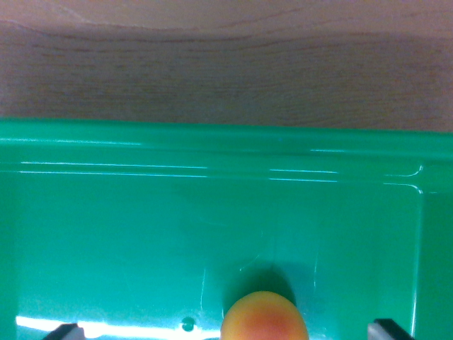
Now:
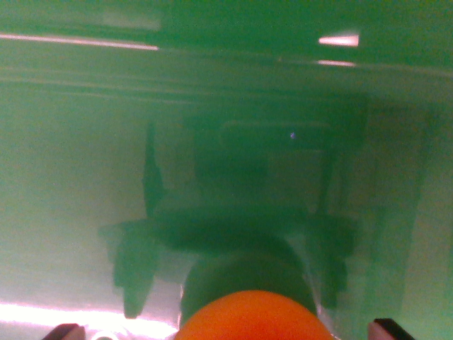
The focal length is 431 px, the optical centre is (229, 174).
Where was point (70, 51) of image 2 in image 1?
[169, 179]
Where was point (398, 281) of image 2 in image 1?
[336, 284]
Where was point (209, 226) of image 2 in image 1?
[240, 260]
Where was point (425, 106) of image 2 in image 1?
[342, 197]
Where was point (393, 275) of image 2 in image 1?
[333, 281]
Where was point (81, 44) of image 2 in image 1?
[174, 176]
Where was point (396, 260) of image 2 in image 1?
[333, 273]
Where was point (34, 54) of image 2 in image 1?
[151, 182]
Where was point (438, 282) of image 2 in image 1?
[355, 283]
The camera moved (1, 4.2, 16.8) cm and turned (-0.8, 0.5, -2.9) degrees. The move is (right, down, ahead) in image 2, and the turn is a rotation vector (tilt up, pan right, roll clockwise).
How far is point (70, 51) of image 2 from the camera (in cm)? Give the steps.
Same point in image 1: (169, 179)
Lens distortion: small
Without the rotation = (169, 179) rotated by (0.8, -0.5, 2.9) degrees = (165, 170)
Parallax in y = 170 - 51 = 119 px
Pixels from centre = 170 - 174 = -4 px
Depth = (focal length * move down - pixels from centre * move ahead) / parallax = (431 * 4.2 - (-4) * 16.8) / 119 = (1810.2 - (-67.2)) / 119 = 1877.4 / 119 = 15.8 cm
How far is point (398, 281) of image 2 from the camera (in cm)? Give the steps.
Same point in image 1: (336, 284)
Lens distortion: small
Without the rotation = (336, 284) rotated by (0.8, -0.5, 2.9) degrees = (326, 283)
Parallax in x = 326 - 398 = -72 px
Pixels from centre = 326 - 229 = 97 px
Depth = (focal length * move right - pixels from centre * move ahead) / parallax = (431 * 1 - 97 * 16.8) / (-72) = (431 - 1629.6) / (-72) = -1198.6 / (-72) = 16.6 cm
